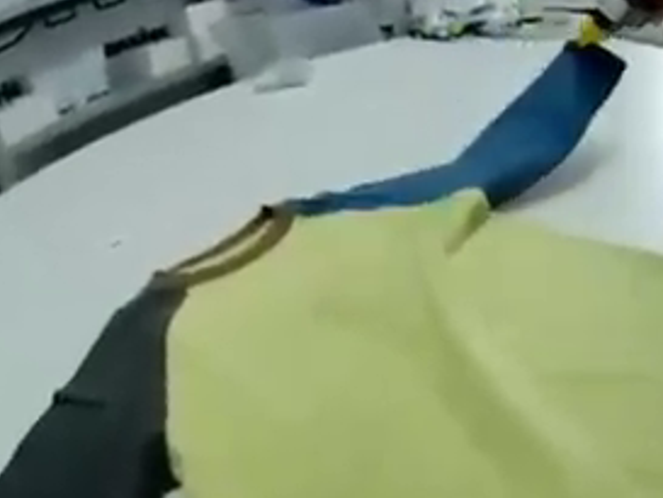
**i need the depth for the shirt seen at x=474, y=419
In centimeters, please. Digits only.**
24.0

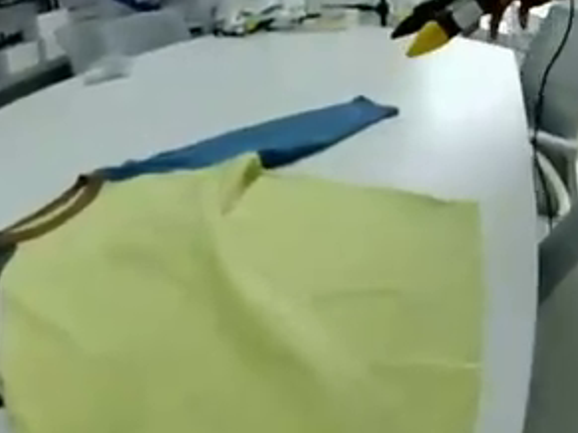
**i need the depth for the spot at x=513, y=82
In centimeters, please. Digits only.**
94.2

